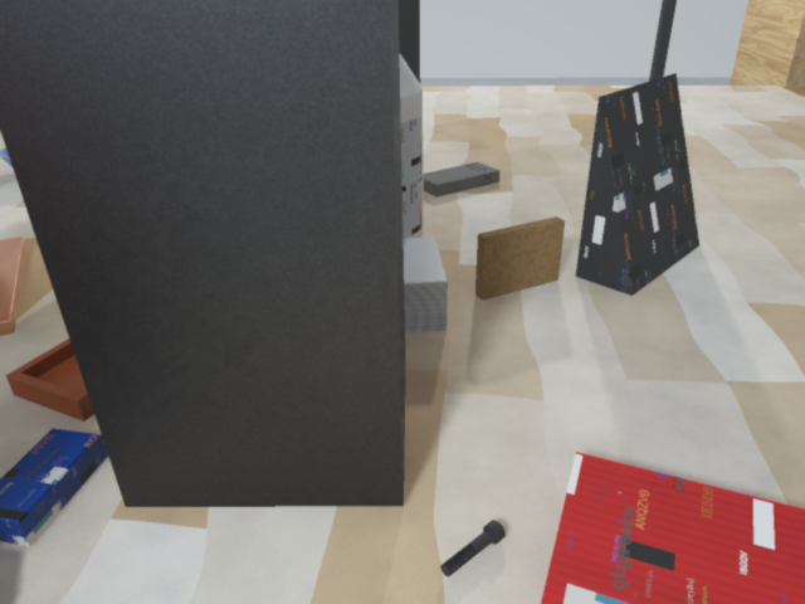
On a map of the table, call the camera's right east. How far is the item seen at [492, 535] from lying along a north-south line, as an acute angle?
Roughly 50 degrees.

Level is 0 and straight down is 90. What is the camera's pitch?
Roughly 29 degrees.

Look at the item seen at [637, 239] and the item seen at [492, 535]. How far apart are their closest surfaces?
Roughly 217 mm.

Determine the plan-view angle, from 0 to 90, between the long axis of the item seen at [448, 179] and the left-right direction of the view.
Roughly 32 degrees.

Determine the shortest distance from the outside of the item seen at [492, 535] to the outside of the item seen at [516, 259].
Roughly 182 mm.

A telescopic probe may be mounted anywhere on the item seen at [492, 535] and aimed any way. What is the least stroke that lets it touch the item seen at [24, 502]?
Roughly 156 mm.

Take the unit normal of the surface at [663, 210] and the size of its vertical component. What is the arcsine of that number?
Roughly 19 degrees.

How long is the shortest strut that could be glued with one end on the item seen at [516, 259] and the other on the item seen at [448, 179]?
Roughly 176 mm.

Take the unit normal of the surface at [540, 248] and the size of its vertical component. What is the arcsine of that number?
Roughly 0 degrees.

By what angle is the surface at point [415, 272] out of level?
Roughly 0 degrees.

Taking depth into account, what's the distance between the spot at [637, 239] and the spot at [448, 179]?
Roughly 218 mm.

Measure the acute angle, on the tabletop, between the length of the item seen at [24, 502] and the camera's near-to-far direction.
Roughly 12 degrees.

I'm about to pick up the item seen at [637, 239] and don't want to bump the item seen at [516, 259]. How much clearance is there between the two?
Roughly 15 mm.

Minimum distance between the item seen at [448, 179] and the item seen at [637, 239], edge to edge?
Roughly 161 mm.

